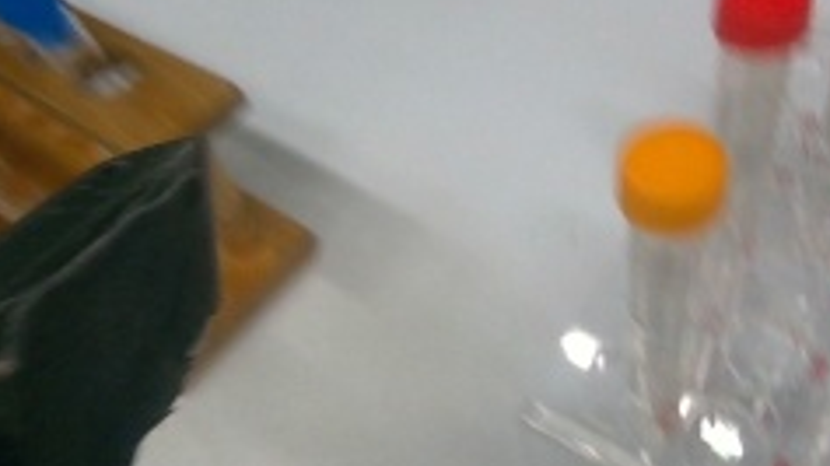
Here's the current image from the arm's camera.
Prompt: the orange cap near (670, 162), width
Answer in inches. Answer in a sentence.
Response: Side to side, the width of the orange cap near (670, 162) is about 0.8 inches.

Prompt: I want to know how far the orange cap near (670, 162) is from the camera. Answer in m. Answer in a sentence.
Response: The orange cap near (670, 162) lies at roughly 0.142 metres from the camera.

